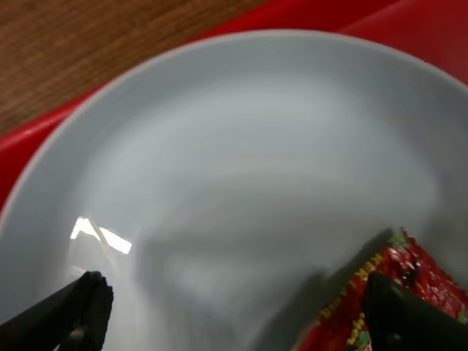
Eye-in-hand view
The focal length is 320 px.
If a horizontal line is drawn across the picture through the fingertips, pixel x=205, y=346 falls below it.
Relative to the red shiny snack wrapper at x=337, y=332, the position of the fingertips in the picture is higher.
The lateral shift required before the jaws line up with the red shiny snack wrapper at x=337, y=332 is 3.4 cm to the right.
